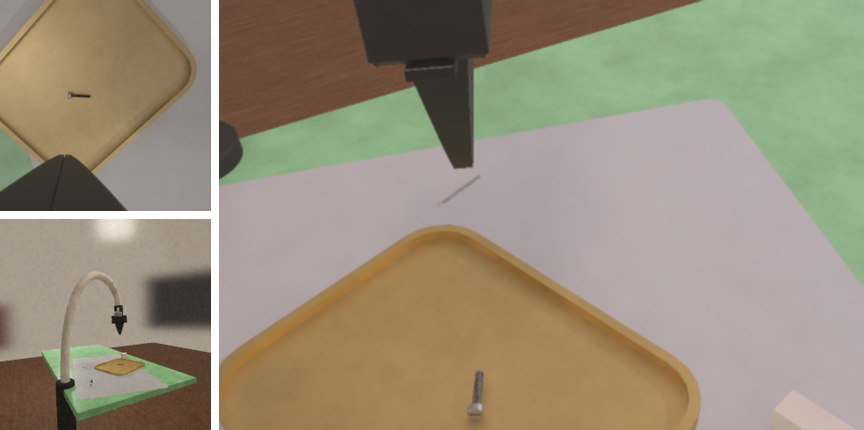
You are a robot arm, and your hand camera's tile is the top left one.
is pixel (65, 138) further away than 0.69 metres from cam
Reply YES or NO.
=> NO
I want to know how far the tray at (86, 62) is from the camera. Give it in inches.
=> about 12.4 inches
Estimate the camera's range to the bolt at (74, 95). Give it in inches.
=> about 12.4 inches
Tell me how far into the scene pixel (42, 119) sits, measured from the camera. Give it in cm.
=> about 32.7 centimetres
